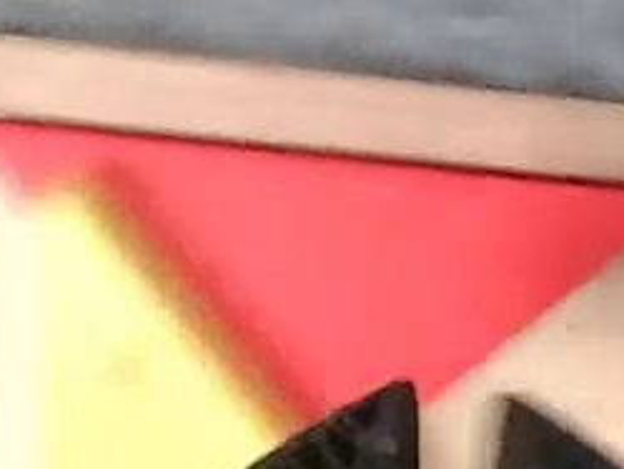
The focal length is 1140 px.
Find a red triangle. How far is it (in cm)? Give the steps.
Position in the image: (339, 244)
Endpoints: (297, 412), (324, 155)
Size in pixels = sqrt((324 - 297)^2 + (412 - 155)^2) = 258 px
Actual size ≈ 3.6 cm
Distance = focal length * actual size / size in pixels = 1140 * 3.6 / 258 = 15.9 cm
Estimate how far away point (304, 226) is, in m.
0.15
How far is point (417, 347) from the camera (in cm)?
15.5
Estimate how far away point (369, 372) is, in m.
0.16
